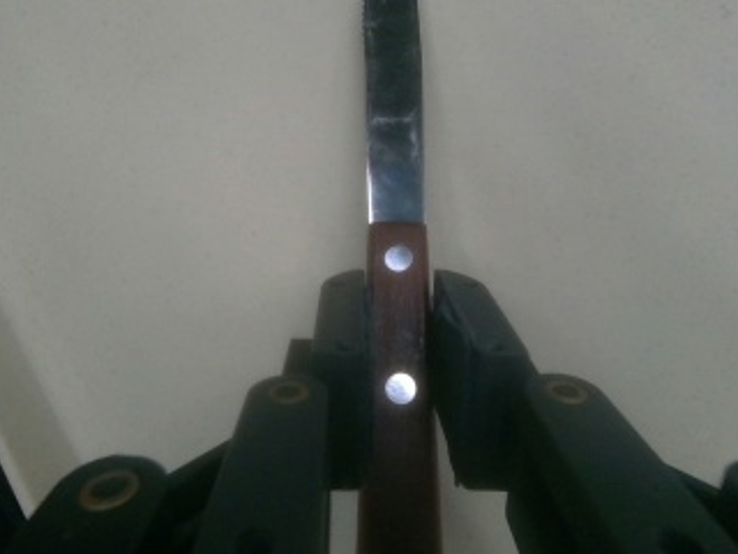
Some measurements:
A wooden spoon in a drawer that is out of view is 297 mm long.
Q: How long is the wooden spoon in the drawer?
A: The wooden spoon is 297 mm long.
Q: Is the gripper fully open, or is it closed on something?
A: Closed on something
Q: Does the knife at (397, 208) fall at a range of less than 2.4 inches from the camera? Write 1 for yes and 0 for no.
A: 0
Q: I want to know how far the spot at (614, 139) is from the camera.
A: 5.4 inches
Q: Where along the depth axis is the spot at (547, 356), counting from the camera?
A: 5.1 inches
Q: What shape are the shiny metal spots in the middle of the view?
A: They are round.
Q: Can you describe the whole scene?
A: A dark gripper holds a knife by its brown handle, with the metal blade pointing away toward the top of the view. Behind it is a plain, pale surface.
